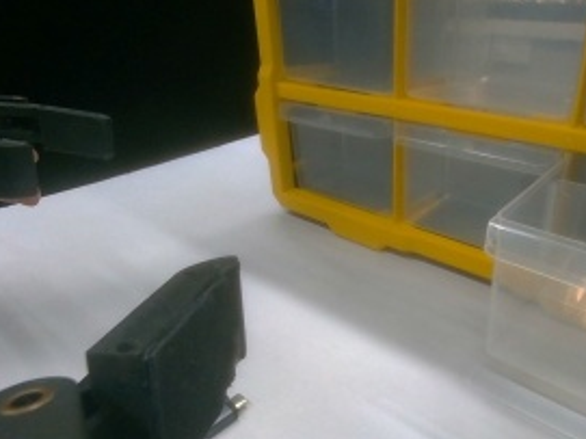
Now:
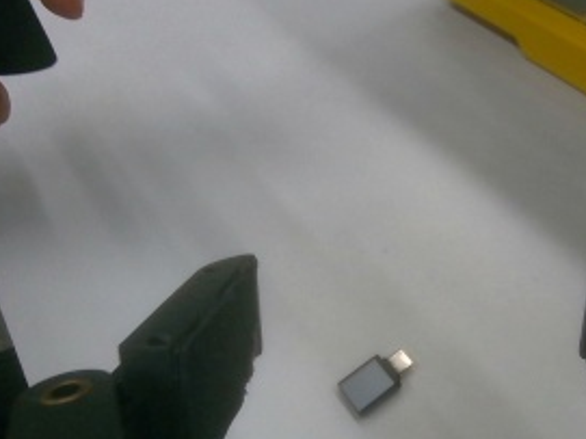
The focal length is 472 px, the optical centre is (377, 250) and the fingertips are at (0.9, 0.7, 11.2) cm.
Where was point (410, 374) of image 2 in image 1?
[245, 408]
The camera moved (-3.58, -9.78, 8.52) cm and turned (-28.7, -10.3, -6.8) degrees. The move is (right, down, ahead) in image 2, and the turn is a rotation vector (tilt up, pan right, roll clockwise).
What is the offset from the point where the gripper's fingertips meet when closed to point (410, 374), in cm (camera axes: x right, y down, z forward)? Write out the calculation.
In image 1: (245, 408)
Lens distortion: small
Corrected for the turn = (245, 408) rotated by (28.7, 10.3, 6.8) degrees = (334, 153)
Shift in y = 153 − 374 = -221 px
Pixels from centre = 153 − 250 = -97 px
Depth = (focal length × move down − pixels from centre × move ahead) ÷ shift = (472 × (-9.78) − (-97) × 8.52) ÷ (-221) = (-4616.16 − (-826.44)) ÷ (-221) = -3789.72 ÷ (-221) = 17.1 cm
Right of the camera = (x − centre x) × depth ÷ focal length = (410 − 377) × 17.1 ÷ 472 = 1.2 cm
Down from the camera = (y − centre y) × depth ÷ focal length = (374 − 250) × 17.1 ÷ 472 = 4.5 cm
Offset = (right, down, depth) − fingertips = (1.2, 4.5, 17.1) − (0.9, 0.7, 11.2) = (0.3, 3.8, 5.9) cm
Between the fingers? no
